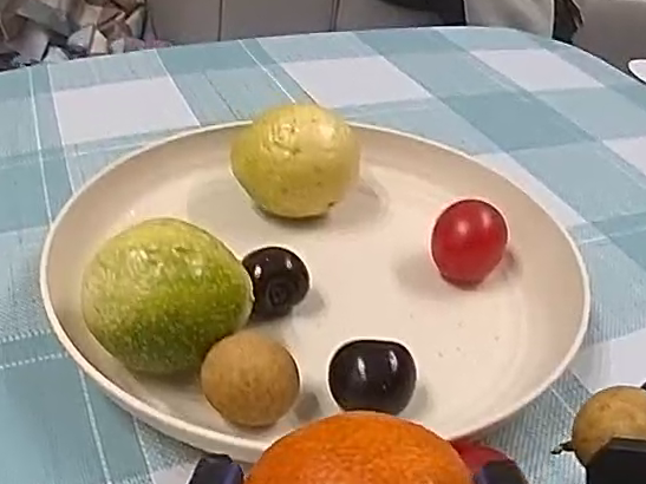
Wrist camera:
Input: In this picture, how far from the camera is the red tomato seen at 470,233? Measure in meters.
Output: 0.270 meters
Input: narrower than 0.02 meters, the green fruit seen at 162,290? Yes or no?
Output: no
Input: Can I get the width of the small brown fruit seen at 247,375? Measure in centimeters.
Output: 2.8 centimeters
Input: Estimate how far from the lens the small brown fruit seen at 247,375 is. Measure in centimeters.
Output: 20.4 centimeters
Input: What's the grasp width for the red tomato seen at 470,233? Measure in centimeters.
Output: 2.9 centimeters
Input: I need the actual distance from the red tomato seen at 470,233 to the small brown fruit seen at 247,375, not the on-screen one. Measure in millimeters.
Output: 109 millimeters
